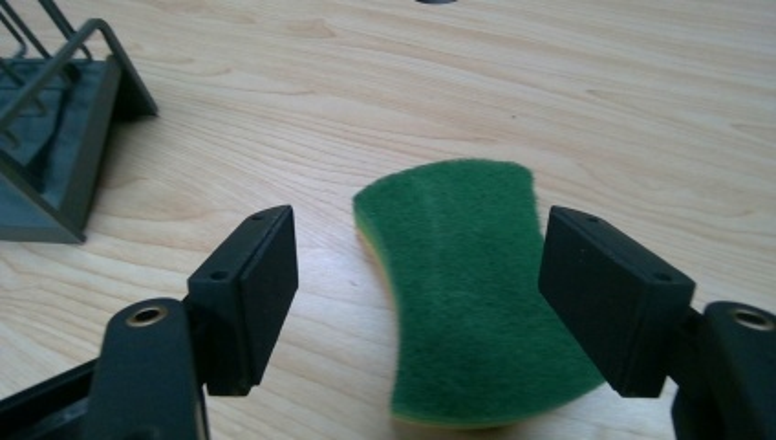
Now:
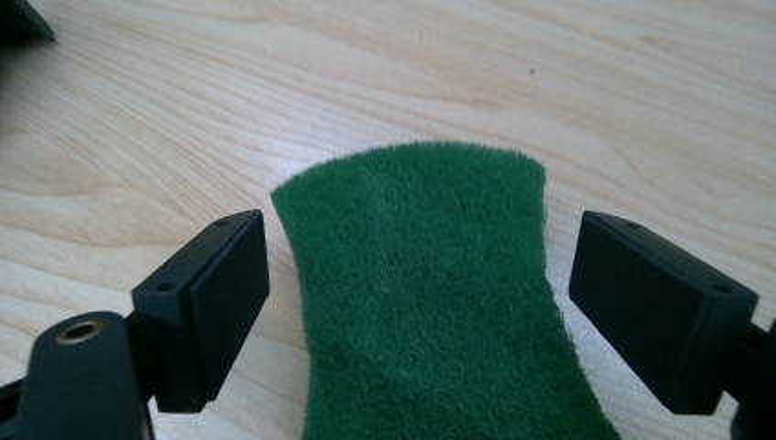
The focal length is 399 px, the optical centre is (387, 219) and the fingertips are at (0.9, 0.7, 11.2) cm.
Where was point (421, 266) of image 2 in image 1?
[461, 232]
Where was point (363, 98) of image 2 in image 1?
[395, 141]
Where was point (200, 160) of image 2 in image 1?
[281, 190]
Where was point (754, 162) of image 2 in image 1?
[674, 166]
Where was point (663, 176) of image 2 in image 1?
[613, 179]
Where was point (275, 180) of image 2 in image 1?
[340, 199]
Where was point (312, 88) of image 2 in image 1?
[356, 137]
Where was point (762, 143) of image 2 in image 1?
[678, 154]
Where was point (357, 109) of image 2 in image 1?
[392, 149]
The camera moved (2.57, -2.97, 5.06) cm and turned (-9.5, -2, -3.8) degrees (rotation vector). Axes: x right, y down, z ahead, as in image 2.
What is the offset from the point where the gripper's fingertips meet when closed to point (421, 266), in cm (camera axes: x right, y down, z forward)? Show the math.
Match in image 1: (461, 232)
Lens distortion: small
Corrected for the turn = (461, 232) rotated by (9.5, 2, 3.8) degrees = (477, 171)
Shift in y = 171 - 266 = -95 px
Pixels from centre = 171 - 219 = -48 px
Depth = (focal length × move down - pixels from centre × move ahead) / shift = (399 × (-2.97) - (-48) × 5.06) / (-95) = (-1185.03 - (-242.88)) / (-95) = -942.15 / (-95) = 9.9 cm
Right of the camera = (x - centre x) × depth / focal length = (421 - 387) × 9.9 / 399 = 0.8 cm
Down from the camera = (y - centre y) × depth / focal length = (266 - 219) × 9.9 / 399 = 1.2 cm
Offset = (right, down, depth) - fingertips = (0.8, 1.2, 9.9) - (0.9, 0.7, 11.2) = (-0.1, 0.5, -1.3) cm
Is that point where the fingertips would close? yes
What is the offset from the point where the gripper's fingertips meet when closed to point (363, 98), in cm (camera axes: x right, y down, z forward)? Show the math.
Match in image 1: (395, 141)
Lens distortion: small
Corrected for the turn = (395, 141) rotated by (9.5, 2, 3.8) degrees = (417, 70)
Shift in x = 417 - 363 = 54 px
Pixels from centre = 417 - 387 = 30 px
Depth = (focal length × move right - pixels from centre × move ahead) / shift = (399 × 2.57 - 30 × 5.06) / 54 = (1025.43 - 151.8) / 54 = 873.63 / 54 = 16.2 cm
Right of the camera = (x - centre x) × depth / focal length = (363 - 387) × 16.2 / 399 = -1.0 cm
Down from the camera = (y - centre y) × depth / focal length = (98 - 219) × 16.2 / 399 = -4.9 cm
Offset = (right, down, depth) - fingertips = (-1.0, -4.9, 16.2) - (0.9, 0.7, 11.2) = (-1.9, -5.6, 5.0) cm
Is that point where the fingertips would close? no
